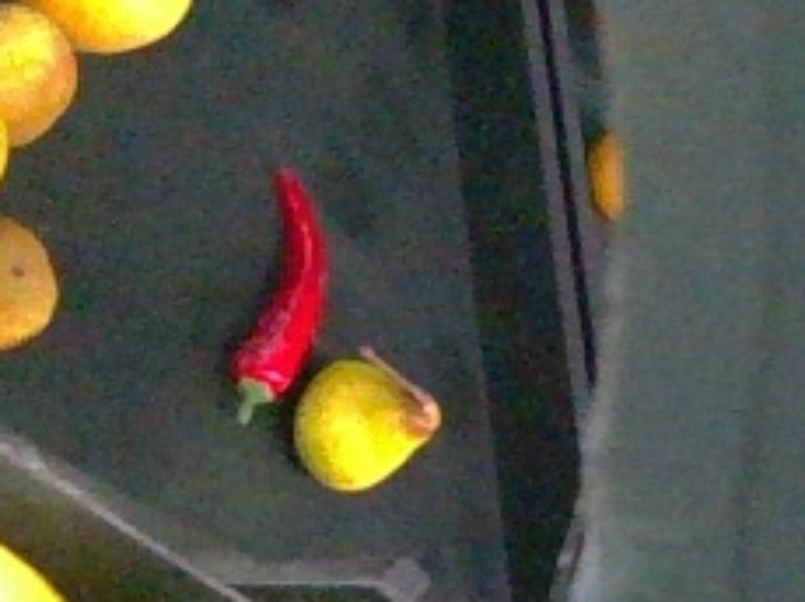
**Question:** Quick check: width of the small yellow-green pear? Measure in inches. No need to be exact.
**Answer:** 3 inches

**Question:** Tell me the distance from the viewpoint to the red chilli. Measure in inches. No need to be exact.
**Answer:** 29 inches

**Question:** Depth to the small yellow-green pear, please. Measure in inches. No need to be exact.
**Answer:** 29 inches

